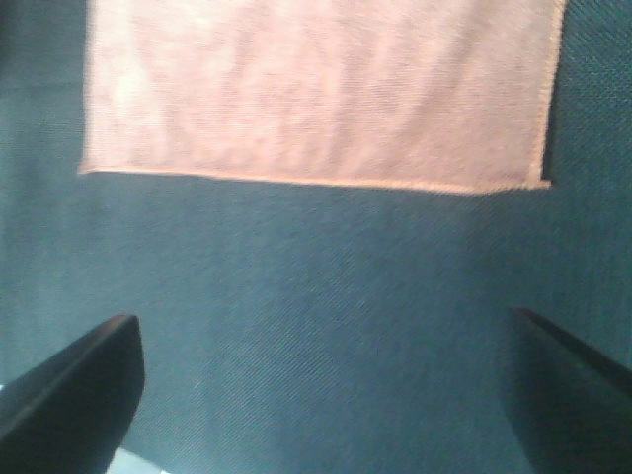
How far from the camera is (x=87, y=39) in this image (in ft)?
1.191

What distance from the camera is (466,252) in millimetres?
221

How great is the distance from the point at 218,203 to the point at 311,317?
91 mm

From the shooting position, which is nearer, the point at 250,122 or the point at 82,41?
the point at 250,122

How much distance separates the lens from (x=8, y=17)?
42.0 cm

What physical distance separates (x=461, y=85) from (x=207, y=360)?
0.710ft

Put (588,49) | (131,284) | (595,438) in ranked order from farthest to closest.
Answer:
1. (131,284)
2. (588,49)
3. (595,438)

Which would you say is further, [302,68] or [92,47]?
[92,47]

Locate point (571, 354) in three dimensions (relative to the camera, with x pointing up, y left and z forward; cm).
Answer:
(-2.5, -4.8, 9.3)

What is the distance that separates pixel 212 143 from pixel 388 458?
199 millimetres

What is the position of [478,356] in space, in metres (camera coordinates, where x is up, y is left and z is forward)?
(-0.061, -0.072, 0.220)

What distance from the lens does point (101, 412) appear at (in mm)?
99

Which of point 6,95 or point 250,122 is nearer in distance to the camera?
point 250,122

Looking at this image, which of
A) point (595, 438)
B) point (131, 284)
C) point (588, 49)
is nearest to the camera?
point (595, 438)

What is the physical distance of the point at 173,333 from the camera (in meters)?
0.324

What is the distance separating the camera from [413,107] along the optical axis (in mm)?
233

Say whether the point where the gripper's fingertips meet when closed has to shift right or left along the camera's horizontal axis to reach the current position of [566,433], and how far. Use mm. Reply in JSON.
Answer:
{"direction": "right", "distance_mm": 46}

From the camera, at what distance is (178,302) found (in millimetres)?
321

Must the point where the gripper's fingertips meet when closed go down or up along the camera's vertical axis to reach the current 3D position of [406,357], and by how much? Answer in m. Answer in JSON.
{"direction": "down", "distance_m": 0.035}

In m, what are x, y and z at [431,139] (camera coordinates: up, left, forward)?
(0.037, -0.053, 0.229)

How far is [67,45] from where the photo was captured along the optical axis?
37.6 centimetres

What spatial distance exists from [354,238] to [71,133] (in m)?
0.251

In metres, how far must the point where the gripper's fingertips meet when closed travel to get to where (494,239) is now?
0.124

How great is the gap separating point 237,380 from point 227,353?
0.68 inches

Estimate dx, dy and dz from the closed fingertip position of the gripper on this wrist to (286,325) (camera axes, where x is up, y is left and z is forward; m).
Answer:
(-0.028, 0.017, 0.155)

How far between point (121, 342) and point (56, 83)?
34.6 centimetres

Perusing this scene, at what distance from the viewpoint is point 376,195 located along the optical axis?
0.800 feet
